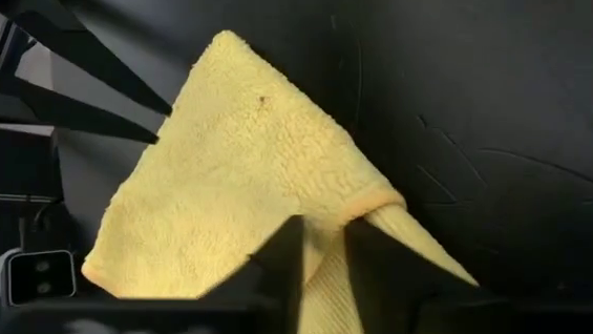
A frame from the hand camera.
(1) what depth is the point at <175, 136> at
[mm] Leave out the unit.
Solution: 177
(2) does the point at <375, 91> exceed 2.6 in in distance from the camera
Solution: yes
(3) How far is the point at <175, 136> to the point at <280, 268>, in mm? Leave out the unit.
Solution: 130
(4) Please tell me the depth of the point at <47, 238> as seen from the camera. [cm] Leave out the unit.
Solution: 29.0
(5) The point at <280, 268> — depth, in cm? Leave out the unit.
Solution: 6.8
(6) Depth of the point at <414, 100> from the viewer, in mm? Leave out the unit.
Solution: 120
